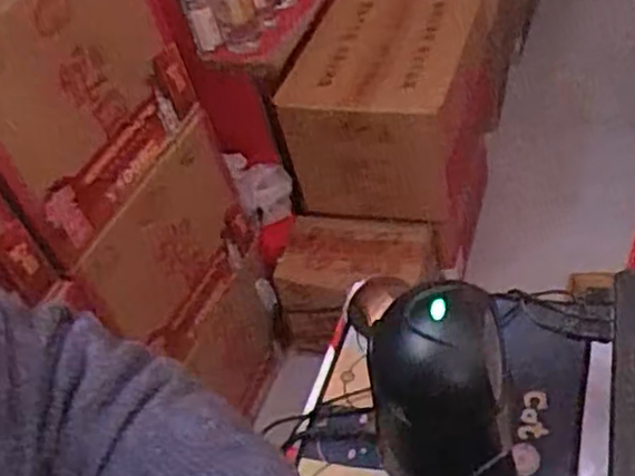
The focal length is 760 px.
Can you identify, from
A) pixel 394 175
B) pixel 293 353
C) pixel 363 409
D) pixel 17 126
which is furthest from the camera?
pixel 293 353

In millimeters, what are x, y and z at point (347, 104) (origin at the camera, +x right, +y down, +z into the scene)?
(57, -239, 1378)

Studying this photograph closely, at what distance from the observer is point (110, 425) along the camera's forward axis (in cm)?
30.5

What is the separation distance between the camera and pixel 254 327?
161.4cm

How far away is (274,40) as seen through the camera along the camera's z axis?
1.446 metres

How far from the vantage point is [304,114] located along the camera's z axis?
4.659 feet

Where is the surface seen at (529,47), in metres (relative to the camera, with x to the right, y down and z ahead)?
(0.652, -0.587, 2.274)

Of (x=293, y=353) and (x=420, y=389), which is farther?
(x=293, y=353)

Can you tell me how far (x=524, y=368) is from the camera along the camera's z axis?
0.587 meters

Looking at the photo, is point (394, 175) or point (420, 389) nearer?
point (420, 389)

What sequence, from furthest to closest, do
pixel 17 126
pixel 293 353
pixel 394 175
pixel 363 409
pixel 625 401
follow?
pixel 293 353 > pixel 394 175 > pixel 17 126 > pixel 363 409 > pixel 625 401

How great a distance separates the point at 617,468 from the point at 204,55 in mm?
1231

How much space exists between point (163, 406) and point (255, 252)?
117.0 cm

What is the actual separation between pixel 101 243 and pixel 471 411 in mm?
725

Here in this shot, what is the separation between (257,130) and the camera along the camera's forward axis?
1536mm

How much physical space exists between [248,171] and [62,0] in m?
0.523

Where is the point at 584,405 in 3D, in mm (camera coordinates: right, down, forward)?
(200, 126, 542)

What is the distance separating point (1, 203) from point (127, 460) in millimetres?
732

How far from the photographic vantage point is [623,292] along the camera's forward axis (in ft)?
1.696

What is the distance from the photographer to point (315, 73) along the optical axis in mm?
1415

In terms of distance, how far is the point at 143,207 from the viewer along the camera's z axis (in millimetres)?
1159

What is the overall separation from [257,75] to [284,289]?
16.60 inches

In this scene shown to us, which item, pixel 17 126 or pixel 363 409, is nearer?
pixel 363 409
